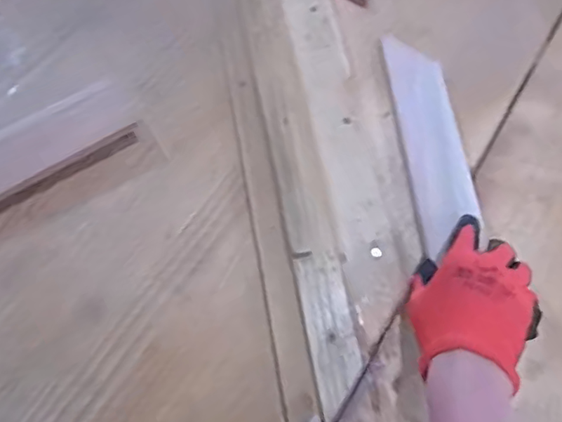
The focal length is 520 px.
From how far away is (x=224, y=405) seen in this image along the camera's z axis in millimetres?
475

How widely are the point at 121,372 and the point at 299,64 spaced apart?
0.360 meters

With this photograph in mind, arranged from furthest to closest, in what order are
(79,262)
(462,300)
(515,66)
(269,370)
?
(515,66) > (79,262) > (269,370) > (462,300)

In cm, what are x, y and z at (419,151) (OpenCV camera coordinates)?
(15.1, -6.6, 55.3)

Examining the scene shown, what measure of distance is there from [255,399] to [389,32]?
0.447 metres

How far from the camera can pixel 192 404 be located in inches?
18.82

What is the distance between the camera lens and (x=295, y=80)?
1.847ft

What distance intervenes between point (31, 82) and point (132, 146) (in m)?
0.151

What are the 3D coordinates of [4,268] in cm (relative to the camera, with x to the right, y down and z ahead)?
(-26.6, 5.4, 53.1)

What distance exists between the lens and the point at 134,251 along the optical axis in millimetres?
534

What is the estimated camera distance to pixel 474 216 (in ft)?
1.639

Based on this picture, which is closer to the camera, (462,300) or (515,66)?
(462,300)

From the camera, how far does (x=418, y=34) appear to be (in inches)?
24.66

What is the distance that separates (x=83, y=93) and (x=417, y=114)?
365 millimetres

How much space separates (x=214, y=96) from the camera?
57.9cm

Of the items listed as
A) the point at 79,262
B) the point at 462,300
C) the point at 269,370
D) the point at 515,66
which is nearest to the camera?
the point at 462,300

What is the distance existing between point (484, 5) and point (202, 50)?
362 millimetres

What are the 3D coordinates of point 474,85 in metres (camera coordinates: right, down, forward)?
(0.233, -0.151, 0.598)

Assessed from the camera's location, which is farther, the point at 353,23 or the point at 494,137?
the point at 353,23

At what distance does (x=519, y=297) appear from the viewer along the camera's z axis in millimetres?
415

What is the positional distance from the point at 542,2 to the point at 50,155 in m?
0.614

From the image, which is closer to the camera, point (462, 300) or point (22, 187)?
point (462, 300)

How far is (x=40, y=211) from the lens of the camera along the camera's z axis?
0.552 m
